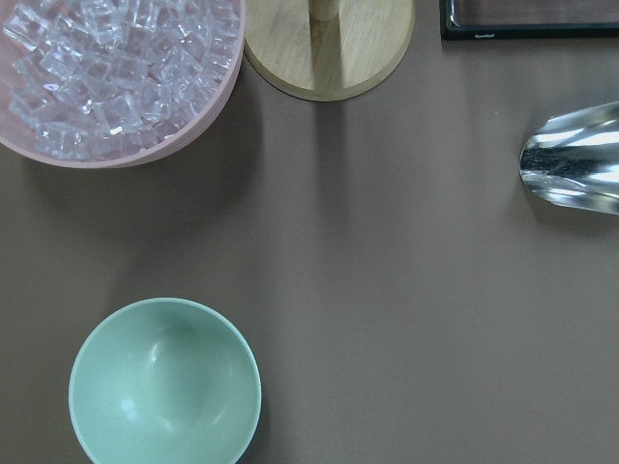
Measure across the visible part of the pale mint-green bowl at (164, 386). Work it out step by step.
Real span ≈ 13.3 cm
Opposite edges: (70, 380), (259, 380)
Span in pixels = 259 - 70 = 189 px
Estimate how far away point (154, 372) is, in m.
0.36
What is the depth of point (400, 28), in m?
0.37
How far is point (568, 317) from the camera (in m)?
0.36
